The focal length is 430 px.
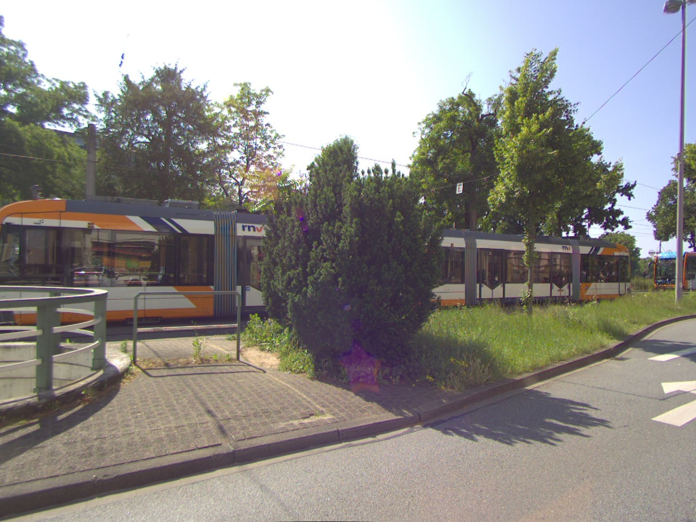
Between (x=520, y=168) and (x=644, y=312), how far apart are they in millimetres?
7004

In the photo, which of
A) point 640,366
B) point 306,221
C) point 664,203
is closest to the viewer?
point 306,221

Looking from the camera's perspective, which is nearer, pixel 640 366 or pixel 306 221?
pixel 306 221

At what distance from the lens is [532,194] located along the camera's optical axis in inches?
450

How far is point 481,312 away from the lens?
9.58 metres

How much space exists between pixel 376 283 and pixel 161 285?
311 inches

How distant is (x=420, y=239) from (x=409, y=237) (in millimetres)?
493

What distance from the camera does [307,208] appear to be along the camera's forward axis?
6.79 metres

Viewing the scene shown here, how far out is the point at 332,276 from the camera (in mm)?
6198

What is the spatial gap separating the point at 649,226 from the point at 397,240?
71421mm

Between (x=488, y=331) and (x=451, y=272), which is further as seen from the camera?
(x=451, y=272)

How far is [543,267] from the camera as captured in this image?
21.5 metres

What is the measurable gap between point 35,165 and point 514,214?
3030 cm

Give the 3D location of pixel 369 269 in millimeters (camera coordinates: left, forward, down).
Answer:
(-282, 5847, 118)

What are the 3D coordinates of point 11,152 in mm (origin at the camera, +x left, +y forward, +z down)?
(20398, 24924, -6290)

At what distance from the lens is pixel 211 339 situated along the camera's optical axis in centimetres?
822

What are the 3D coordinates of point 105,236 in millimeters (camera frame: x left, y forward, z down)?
(7516, 12882, -724)

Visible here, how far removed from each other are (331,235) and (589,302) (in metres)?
14.3

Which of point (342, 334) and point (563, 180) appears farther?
point (563, 180)

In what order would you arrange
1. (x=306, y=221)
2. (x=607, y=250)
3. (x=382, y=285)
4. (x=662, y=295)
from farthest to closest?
(x=607, y=250) → (x=662, y=295) → (x=306, y=221) → (x=382, y=285)

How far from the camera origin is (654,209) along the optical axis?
60.6 metres

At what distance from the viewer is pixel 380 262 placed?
6.00 m

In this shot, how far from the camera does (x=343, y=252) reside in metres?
5.66
